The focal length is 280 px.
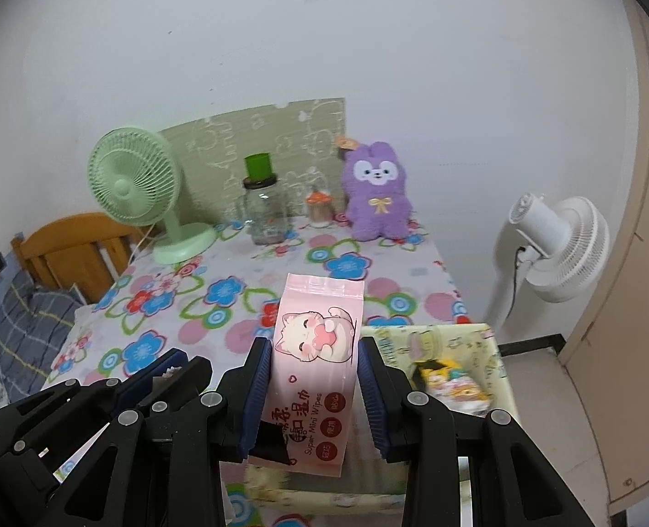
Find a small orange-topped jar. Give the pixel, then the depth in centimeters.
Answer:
[319, 208], 60.3 centimeters

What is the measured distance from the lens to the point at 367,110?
1.822 feet

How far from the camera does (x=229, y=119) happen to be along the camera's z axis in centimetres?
56.7

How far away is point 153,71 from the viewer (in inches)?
18.66

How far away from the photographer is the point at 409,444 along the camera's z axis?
0.06 meters

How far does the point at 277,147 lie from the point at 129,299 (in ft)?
1.53

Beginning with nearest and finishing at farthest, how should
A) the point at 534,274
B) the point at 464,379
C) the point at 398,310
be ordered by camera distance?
the point at 464,379 < the point at 398,310 < the point at 534,274

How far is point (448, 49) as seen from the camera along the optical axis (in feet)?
1.48

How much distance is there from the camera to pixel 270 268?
1.686 feet

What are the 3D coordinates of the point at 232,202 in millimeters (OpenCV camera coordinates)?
(-235, -158, 684)

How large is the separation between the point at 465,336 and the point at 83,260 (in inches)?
44.46

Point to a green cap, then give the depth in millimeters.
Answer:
[258, 167], 506 millimeters

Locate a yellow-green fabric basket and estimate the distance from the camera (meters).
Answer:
(490,350), 0.210 meters

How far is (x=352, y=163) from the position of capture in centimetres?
56.6

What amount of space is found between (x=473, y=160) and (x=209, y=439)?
74.0 centimetres

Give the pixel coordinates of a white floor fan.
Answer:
(559,245)

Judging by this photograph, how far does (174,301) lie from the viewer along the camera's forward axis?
451 mm

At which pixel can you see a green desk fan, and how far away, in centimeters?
(142, 190), 42.9 centimeters

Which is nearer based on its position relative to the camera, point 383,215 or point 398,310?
point 398,310

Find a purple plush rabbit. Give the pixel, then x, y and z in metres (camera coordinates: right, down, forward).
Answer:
(376,194), at (0.102, -0.135, 0.537)

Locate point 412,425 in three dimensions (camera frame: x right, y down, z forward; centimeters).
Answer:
(2.6, 4.6, 6.9)

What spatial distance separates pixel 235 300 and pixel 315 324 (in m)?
0.35

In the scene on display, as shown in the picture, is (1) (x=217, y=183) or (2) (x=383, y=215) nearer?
(2) (x=383, y=215)
